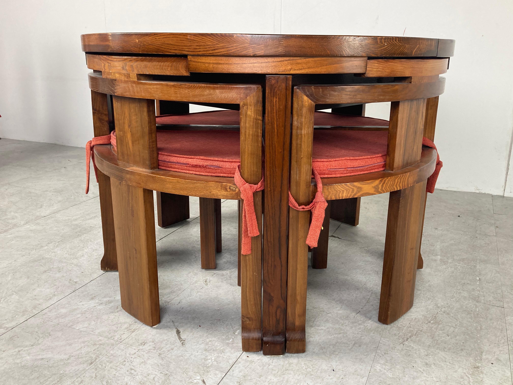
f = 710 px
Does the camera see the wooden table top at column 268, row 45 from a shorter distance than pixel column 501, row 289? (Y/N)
Y
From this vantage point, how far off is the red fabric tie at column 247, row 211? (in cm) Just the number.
181.2
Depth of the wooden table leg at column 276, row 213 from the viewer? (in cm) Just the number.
183.2
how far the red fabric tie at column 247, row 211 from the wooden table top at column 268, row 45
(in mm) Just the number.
416
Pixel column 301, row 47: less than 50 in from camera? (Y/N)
N
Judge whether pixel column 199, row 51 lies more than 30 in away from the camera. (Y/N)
Y
